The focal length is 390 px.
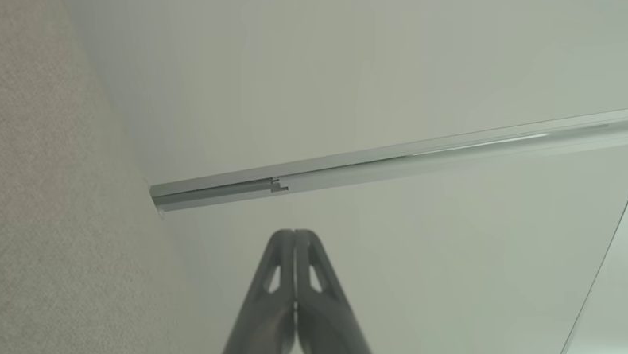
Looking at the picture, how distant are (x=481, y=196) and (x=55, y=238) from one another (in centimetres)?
81.8

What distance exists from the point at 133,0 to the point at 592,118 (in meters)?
0.842

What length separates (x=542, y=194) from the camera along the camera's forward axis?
2.867ft

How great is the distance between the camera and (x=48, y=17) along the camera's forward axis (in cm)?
29.7

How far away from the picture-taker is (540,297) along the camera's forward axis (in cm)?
106.7

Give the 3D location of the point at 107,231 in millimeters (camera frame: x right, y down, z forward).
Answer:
(-165, 44, 304)

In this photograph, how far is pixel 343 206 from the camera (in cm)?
83.9

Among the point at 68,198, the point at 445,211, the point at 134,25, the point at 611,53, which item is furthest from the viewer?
the point at 445,211

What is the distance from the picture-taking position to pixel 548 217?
910 millimetres

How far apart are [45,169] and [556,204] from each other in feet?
3.189

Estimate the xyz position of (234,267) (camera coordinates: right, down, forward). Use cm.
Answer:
(-18.3, 21.0, 88.5)

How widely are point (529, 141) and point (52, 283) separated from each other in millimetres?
832

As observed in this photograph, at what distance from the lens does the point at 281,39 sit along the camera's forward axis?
2.099 ft

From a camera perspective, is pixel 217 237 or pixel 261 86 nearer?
pixel 261 86

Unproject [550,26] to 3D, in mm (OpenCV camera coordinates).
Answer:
(393, -249, 678)

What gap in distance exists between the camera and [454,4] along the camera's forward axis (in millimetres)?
643

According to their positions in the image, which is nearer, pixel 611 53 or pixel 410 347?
pixel 611 53

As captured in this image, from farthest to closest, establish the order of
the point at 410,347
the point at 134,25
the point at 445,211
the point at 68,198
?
the point at 410,347 → the point at 445,211 → the point at 134,25 → the point at 68,198

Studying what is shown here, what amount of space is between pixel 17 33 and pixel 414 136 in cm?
64.8

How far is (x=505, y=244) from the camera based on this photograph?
3.102 ft

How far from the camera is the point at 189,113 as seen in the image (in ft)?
2.221

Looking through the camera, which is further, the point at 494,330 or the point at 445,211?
the point at 494,330

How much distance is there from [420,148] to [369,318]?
0.506 meters
